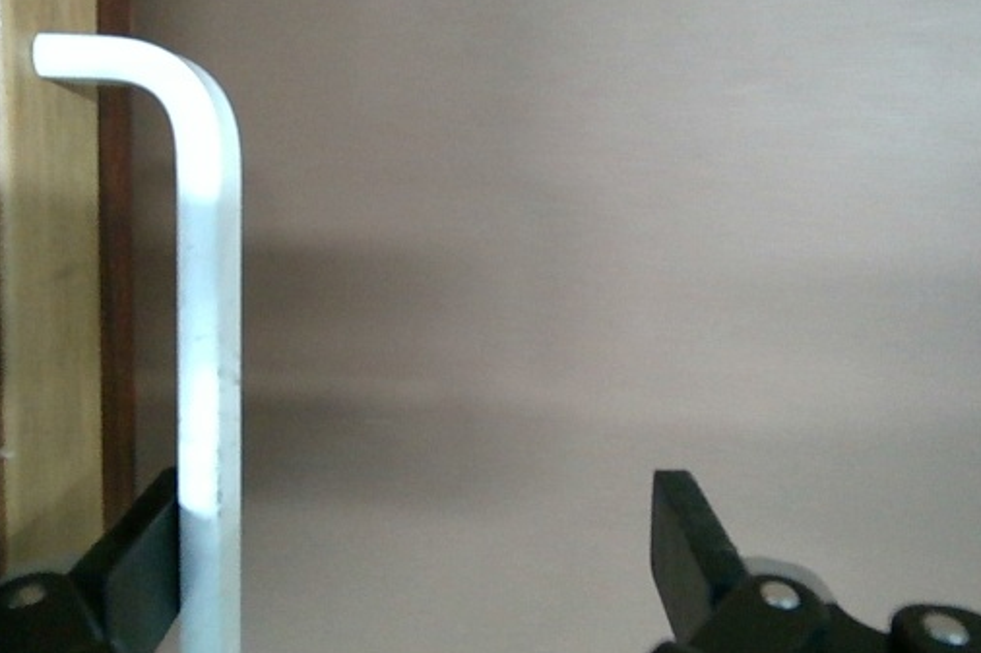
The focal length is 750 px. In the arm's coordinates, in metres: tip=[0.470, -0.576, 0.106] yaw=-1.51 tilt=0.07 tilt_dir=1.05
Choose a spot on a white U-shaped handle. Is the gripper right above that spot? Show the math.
White U-shaped handle: pixel (66, 59)
Spot straight below the gripper: (470, 384)
Offset right in the image: about -0.059 m
Offset up in the image: about 0.096 m
Image right, in the arm's axes = (cos(yaw), sin(yaw)) = (cos(-1.51), sin(-1.51)) = (0.061, -0.998)
Image up, in the arm's axes = (-sin(yaw), cos(yaw)) = (0.998, 0.061)
Move = offset right * image right + offset up * image up = -0.059 * (0.061, -0.998) + 0.096 * (0.998, 0.061) = (0.092, 0.065) m
Goal = tip + move = (0.470, -0.576) + (0.092, 0.065) = (0.562, -0.511) m
Length of the move = sqrt(0.092^2 + 0.065^2) = 0.113 m
Lined up (within 0.02 m)? 0.113 >= 0.02, so no
